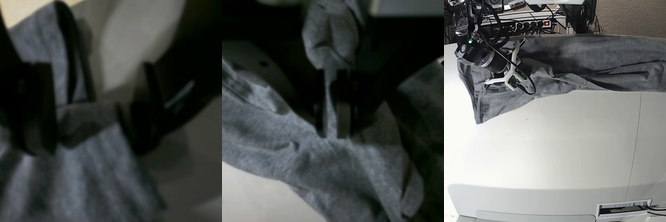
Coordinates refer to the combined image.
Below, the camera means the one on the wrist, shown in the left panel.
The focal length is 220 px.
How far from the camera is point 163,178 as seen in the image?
0.109 metres

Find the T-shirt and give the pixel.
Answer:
(56, 197)

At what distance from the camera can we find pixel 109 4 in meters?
0.145

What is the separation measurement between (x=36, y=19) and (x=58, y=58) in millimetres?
28

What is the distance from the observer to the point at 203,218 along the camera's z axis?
0.100 meters

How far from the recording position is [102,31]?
0.142 m

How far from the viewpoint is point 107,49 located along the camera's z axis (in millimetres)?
138

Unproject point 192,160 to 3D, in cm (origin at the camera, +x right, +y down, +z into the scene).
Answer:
(3.8, 2.4, 10.7)

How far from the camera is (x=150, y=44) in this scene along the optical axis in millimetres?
128

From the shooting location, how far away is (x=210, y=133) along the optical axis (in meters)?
0.108

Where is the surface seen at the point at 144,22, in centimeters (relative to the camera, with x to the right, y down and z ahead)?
(1.9, -5.1, 13.3)

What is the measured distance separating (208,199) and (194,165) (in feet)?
0.047

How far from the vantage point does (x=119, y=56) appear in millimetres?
134
